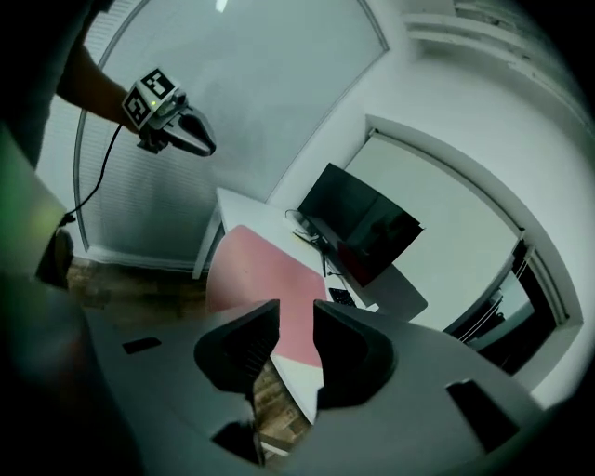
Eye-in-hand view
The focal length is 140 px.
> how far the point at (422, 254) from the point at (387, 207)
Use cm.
Close to 42.5 centimeters.
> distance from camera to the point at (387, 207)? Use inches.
It's about 21.7 inches away.
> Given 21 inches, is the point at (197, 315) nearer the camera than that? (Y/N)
N
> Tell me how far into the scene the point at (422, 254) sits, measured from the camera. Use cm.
The camera is 66.7 centimeters from the point at (422, 254).
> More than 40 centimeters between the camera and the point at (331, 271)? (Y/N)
Y
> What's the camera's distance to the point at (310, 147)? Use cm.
Roughly 83.3 centimeters.
